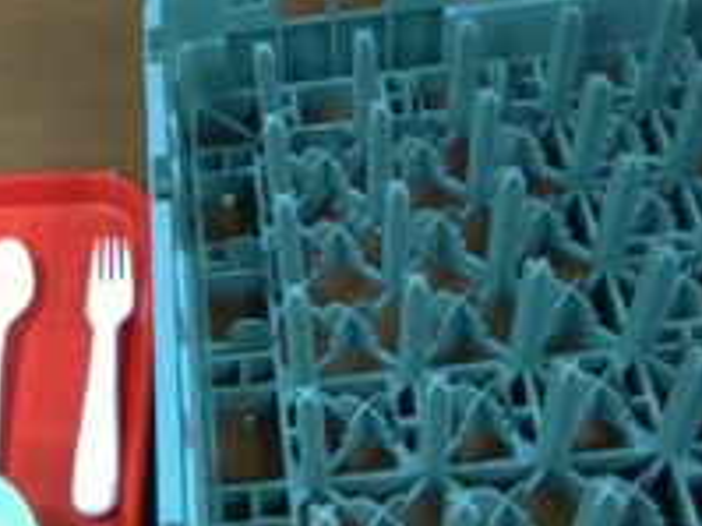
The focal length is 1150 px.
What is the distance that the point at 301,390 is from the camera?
553 millimetres

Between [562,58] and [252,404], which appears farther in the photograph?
[562,58]

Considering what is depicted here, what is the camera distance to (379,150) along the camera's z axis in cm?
61.0

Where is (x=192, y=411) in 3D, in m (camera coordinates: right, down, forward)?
(-0.069, 0.063, 0.487)

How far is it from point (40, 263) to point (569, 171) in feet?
0.951

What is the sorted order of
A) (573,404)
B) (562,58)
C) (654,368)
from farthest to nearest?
(562,58)
(654,368)
(573,404)

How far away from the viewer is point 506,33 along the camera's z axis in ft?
2.171

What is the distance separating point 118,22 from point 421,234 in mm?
288

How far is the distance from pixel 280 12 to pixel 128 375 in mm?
222

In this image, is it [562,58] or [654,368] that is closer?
[654,368]

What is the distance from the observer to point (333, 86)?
67.8 cm

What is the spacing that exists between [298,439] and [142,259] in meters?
0.144

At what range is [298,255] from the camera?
58.1cm

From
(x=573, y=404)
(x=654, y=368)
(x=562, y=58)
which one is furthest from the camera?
(x=562, y=58)

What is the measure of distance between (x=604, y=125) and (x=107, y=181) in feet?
0.882

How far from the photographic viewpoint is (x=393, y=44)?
66.8cm

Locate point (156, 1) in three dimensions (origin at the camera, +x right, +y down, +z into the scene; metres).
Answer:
(-0.106, -0.143, 0.610)

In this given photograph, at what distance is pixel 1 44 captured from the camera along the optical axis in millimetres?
749

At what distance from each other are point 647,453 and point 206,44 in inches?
12.37

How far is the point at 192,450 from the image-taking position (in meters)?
0.468

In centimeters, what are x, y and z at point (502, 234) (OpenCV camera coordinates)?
(7.1, -1.5, 58.5)

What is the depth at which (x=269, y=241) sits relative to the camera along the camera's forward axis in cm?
61.0
